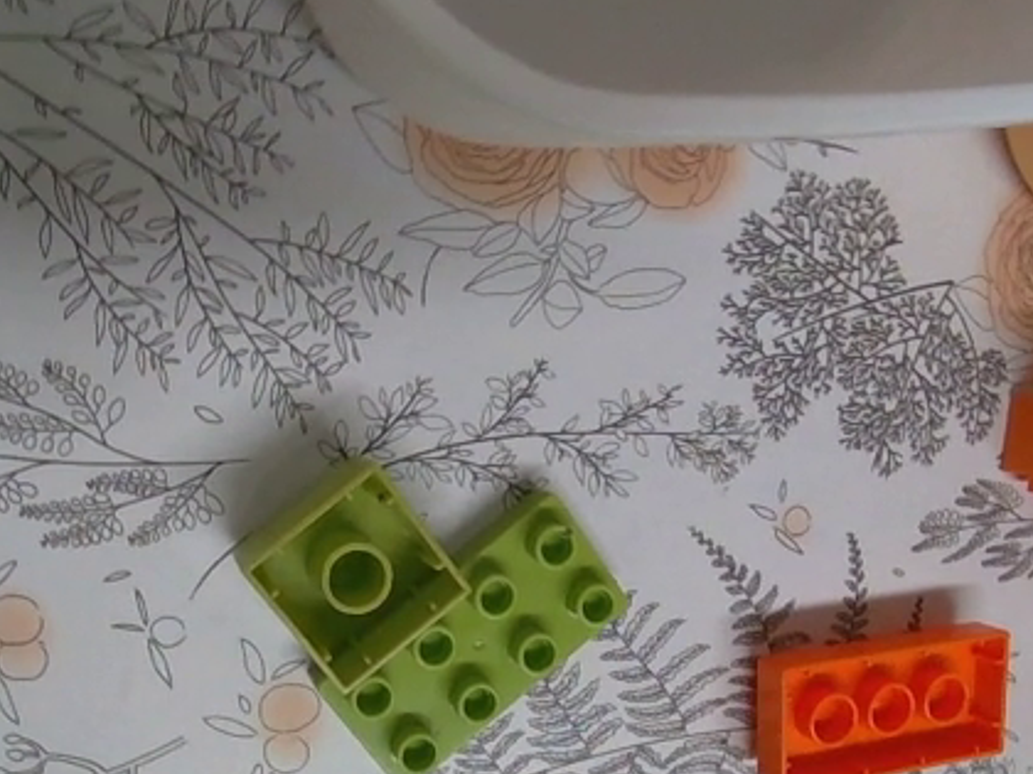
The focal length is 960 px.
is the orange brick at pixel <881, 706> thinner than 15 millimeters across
nope

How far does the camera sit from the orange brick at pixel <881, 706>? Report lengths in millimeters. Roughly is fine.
231 millimeters

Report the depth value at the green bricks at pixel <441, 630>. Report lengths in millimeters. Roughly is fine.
191 millimeters

